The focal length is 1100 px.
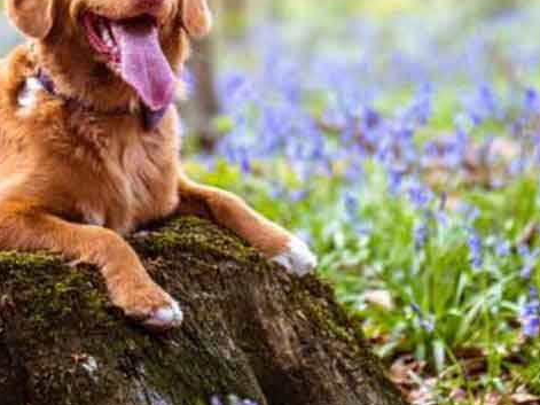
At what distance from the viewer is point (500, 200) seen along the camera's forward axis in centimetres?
580

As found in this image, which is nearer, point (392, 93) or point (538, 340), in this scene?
point (538, 340)

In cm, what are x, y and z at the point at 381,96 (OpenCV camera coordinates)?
(102, -97, 1013)

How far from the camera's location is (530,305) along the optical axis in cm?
427

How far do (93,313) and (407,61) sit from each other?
9392mm

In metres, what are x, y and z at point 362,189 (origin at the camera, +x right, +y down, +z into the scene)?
(0.49, -0.07, 5.91)

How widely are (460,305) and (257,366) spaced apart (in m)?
1.49

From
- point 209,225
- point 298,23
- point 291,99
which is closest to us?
point 209,225

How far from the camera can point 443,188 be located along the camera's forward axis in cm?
531

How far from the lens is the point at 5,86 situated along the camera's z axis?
4.04 meters

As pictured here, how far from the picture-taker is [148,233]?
3.84m

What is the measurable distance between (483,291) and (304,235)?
2.86 ft

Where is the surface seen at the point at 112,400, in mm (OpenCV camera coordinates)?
(-474, 597, 3332)

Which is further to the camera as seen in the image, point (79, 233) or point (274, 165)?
point (274, 165)

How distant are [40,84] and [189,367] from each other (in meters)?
1.21

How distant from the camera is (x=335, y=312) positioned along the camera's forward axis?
4.13 m

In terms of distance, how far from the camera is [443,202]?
16.5 feet

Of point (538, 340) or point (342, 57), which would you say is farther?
point (342, 57)

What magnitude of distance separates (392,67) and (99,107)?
337 inches

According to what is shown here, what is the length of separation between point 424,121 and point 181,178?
1546 millimetres

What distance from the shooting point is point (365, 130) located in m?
5.94

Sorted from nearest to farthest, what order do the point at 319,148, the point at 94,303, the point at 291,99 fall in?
the point at 94,303 < the point at 319,148 < the point at 291,99

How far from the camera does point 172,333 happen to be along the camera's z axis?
3491 millimetres
